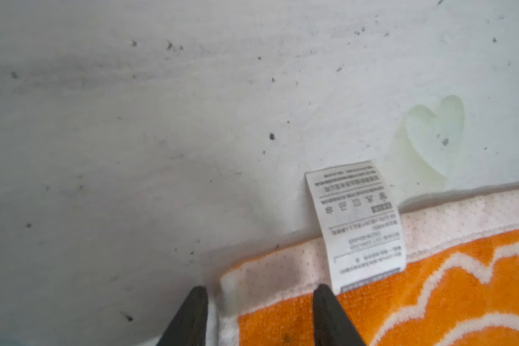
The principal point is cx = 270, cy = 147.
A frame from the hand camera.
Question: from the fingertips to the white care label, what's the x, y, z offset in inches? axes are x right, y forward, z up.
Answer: (1.5, 0.7, 0.9)

